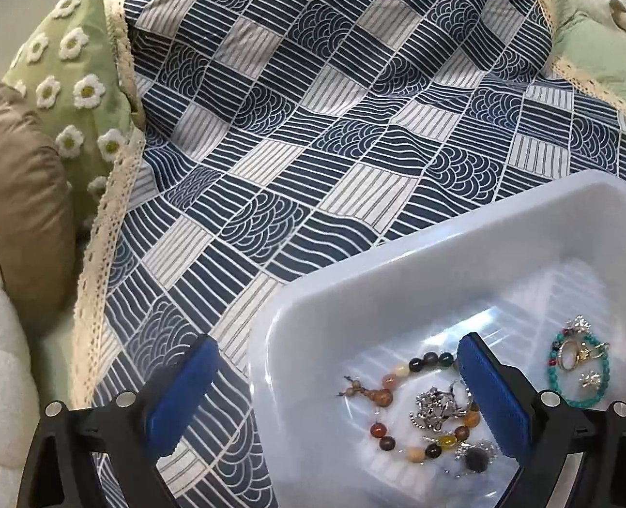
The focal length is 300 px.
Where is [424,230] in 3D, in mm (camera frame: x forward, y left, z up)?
(149, -59, 12)

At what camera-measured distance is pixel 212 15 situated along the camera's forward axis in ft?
0.978

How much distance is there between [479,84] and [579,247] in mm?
297

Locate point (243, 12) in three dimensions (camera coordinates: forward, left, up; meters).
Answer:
(0.306, 0.105, 0.335)

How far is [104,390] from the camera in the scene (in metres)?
0.214

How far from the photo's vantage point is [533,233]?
151 mm

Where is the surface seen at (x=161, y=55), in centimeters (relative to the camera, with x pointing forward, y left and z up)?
(32.6, 22.9, 28.9)

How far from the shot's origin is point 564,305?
16.1 centimetres

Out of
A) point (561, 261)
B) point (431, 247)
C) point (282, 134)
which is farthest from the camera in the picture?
point (282, 134)

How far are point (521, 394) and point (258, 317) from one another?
0.121m

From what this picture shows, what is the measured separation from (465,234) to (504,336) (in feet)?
0.283

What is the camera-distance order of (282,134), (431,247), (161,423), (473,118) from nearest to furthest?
(161,423) → (431,247) → (473,118) → (282,134)

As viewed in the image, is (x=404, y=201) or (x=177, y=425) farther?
(x=404, y=201)

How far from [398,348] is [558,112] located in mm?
362

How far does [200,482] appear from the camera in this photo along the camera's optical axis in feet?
0.514

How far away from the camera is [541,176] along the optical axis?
0.754 feet

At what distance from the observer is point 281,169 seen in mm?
329

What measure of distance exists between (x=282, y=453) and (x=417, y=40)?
485mm

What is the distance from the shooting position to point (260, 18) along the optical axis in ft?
1.028

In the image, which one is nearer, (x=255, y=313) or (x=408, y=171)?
(x=255, y=313)

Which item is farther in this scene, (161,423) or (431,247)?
(431,247)

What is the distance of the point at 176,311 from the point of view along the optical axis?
0.807 feet

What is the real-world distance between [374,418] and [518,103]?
15.92 inches
